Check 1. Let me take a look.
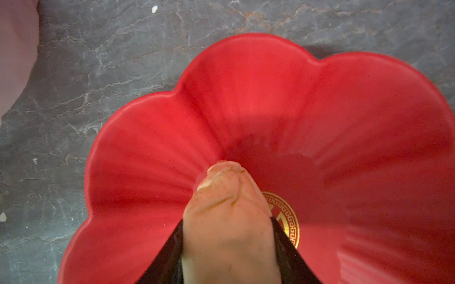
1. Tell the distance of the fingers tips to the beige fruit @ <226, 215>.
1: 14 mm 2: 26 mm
2: 26 mm
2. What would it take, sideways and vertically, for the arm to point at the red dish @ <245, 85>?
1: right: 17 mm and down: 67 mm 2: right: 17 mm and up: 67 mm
2: right: 17 mm and up: 67 mm
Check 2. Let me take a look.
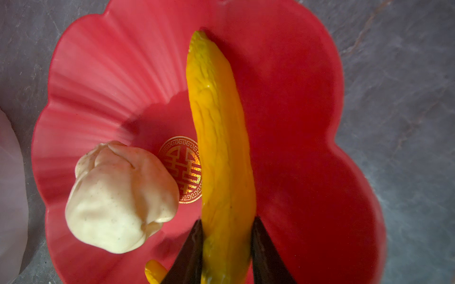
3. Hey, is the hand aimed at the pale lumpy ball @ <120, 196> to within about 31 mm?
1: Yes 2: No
2: No
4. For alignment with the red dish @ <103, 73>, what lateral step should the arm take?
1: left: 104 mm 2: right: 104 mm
1: left: 104 mm
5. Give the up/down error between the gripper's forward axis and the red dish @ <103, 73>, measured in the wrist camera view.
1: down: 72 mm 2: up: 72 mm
2: up: 72 mm
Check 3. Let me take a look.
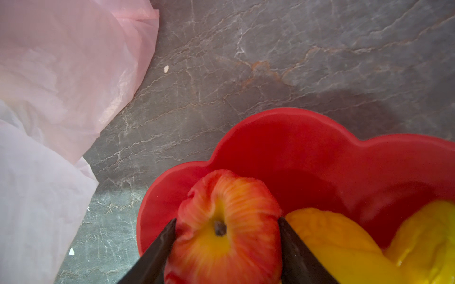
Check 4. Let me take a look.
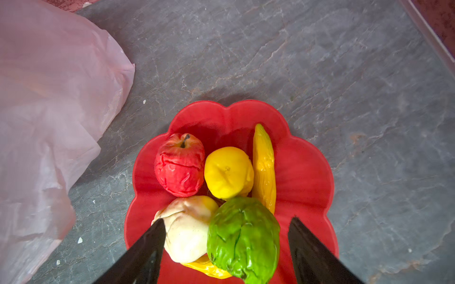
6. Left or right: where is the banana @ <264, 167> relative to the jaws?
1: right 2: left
1: right
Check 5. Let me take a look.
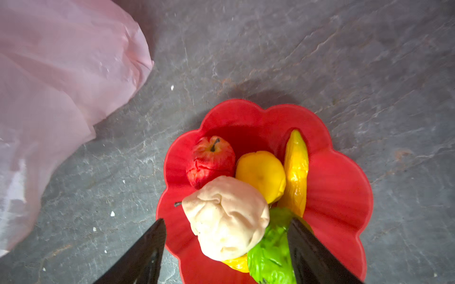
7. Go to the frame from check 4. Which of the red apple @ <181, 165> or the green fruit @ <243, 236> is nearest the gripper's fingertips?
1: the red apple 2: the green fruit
2: the green fruit
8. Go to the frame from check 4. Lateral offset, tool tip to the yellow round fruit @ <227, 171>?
Right: 5 mm.
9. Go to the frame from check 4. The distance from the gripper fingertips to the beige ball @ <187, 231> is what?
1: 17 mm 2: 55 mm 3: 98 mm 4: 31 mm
3: 98 mm
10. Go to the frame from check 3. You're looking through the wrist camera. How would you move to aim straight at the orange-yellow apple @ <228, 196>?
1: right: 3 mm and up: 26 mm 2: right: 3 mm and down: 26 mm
1: right: 3 mm and up: 26 mm
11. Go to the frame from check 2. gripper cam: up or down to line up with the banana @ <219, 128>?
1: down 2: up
2: up
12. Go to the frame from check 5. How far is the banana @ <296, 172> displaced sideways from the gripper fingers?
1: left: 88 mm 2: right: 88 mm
2: right: 88 mm
